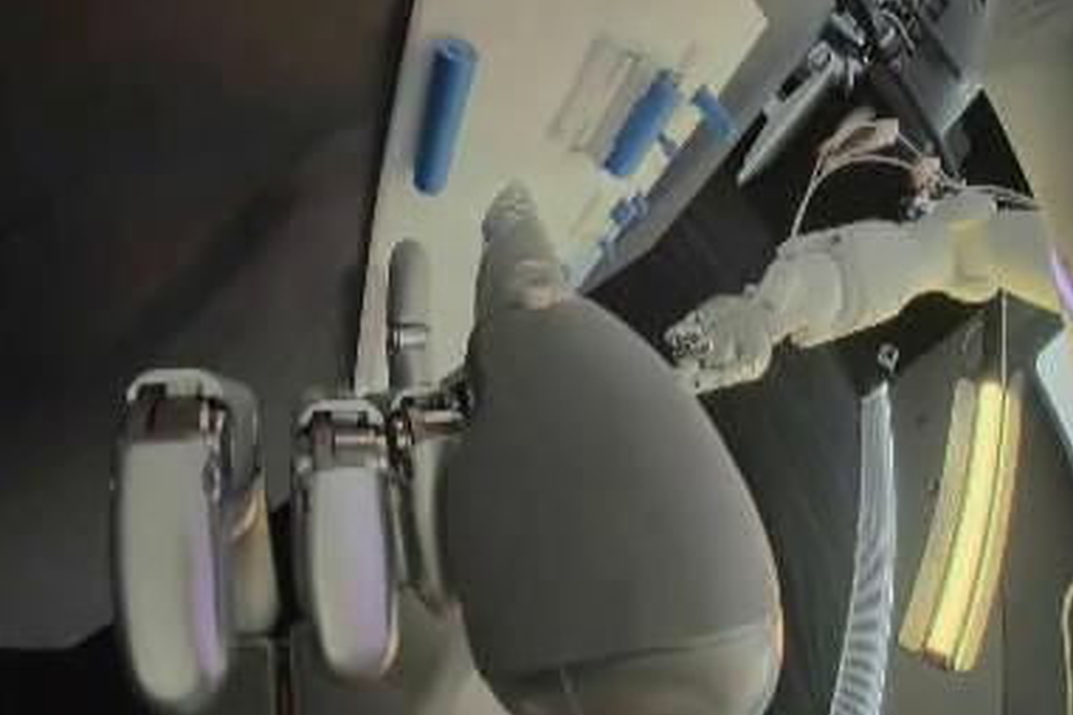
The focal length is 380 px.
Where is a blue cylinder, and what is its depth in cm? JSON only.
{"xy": [452, 60], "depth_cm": 10.3}
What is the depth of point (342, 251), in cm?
16.1
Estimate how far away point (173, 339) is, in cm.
11.6
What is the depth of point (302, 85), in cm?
9.2
